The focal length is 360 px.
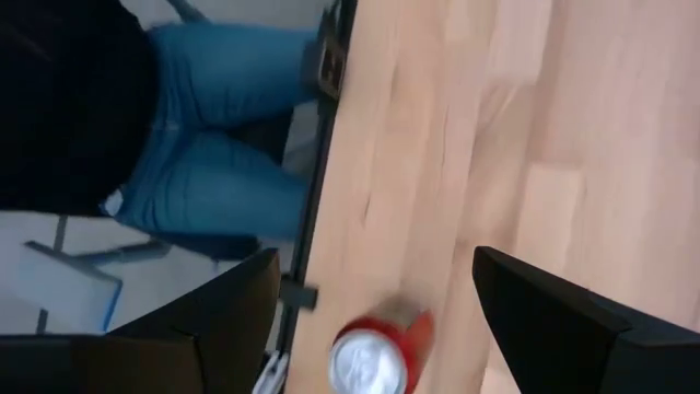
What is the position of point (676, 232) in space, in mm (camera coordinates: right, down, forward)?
(258, 27, 276)

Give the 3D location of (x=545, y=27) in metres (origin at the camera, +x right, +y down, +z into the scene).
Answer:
(0.181, -0.156, 0.323)

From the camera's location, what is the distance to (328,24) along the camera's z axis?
1.212ft

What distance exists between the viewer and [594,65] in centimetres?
30.6

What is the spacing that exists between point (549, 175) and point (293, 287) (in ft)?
0.895

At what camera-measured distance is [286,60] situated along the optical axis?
2.170ft

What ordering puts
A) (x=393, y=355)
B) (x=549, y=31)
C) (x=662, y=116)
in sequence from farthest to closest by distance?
1. (x=549, y=31)
2. (x=662, y=116)
3. (x=393, y=355)

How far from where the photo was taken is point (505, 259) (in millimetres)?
95

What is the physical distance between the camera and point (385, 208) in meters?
0.364

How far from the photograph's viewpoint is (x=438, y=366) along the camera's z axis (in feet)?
1.089

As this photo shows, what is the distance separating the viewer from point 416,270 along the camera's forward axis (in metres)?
0.346

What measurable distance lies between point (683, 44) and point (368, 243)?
313 mm

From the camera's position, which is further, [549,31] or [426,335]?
[549,31]

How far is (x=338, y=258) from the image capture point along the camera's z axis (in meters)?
0.378

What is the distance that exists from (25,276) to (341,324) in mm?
698

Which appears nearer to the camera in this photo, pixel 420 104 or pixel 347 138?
pixel 420 104

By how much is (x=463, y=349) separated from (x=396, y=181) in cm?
17.0
